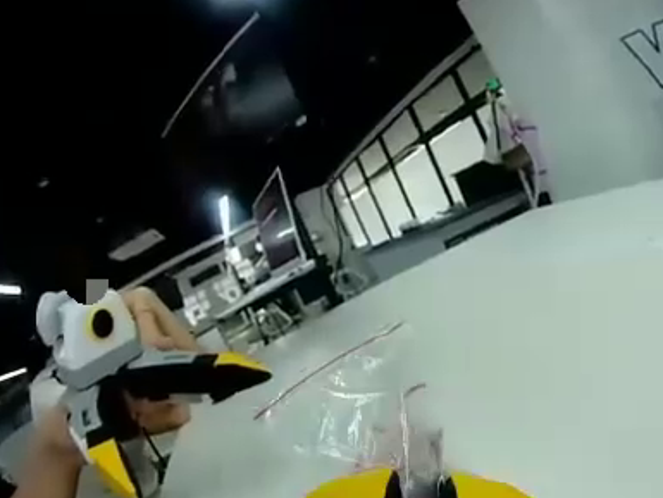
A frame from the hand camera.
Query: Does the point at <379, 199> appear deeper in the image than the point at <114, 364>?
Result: Yes
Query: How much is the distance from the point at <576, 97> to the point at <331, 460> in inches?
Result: About 105.5 inches
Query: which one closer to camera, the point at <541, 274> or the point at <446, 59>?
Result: The point at <541, 274>
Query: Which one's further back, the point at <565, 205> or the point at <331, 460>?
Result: The point at <565, 205>
